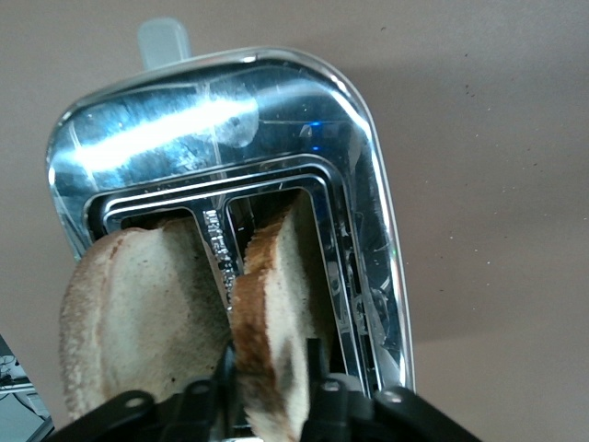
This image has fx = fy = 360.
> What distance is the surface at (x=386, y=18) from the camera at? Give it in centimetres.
28.0 cm
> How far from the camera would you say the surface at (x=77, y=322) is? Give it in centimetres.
12.8 cm
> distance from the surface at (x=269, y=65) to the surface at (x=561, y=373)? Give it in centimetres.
44.3 cm
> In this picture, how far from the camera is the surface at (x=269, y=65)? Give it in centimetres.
13.1 cm
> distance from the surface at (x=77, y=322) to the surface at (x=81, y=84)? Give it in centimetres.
28.0 cm
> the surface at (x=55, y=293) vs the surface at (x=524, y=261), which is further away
the surface at (x=55, y=293)
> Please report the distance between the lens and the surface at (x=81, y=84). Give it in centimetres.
32.2 cm
